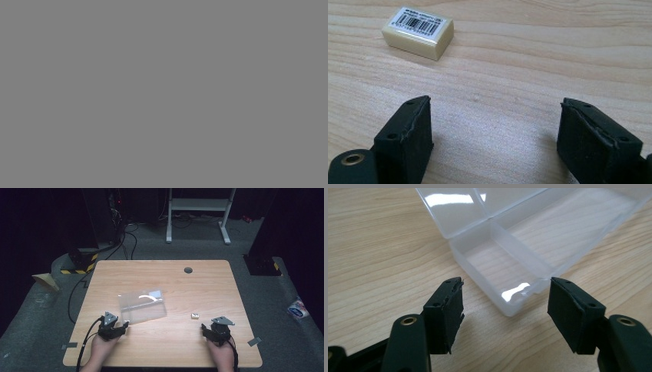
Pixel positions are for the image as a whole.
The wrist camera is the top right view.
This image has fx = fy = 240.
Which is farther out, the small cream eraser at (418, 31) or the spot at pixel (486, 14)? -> The spot at pixel (486, 14).
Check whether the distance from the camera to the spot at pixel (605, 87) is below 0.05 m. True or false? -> False.
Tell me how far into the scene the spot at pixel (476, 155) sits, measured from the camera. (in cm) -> 10.3 cm.
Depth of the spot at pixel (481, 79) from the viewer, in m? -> 0.126 m.
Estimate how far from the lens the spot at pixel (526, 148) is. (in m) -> 0.107 m.
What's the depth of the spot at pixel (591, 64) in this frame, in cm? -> 13.5 cm.
